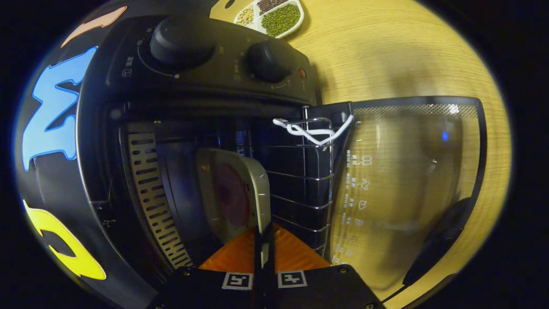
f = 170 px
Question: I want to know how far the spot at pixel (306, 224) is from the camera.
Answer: About 14.7 centimeters.

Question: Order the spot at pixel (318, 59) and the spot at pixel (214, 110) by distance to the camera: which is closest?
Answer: The spot at pixel (214, 110).

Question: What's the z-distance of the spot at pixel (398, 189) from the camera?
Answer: About 12.1 centimeters.

